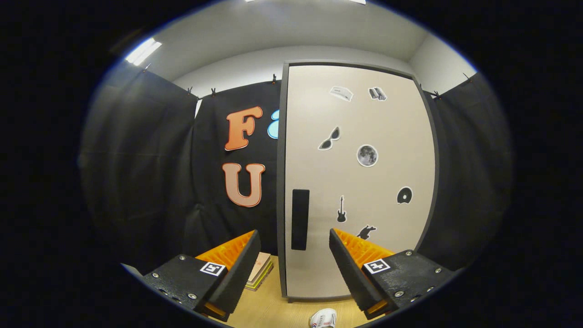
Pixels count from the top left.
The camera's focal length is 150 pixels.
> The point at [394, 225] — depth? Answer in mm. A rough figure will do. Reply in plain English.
Close to 247 millimeters.
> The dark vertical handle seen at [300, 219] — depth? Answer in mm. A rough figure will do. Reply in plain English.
Close to 271 millimeters.
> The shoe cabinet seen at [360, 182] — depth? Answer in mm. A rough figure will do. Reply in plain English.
Close to 261 millimeters.
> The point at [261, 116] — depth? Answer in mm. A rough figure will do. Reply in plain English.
Close to 851 millimeters.
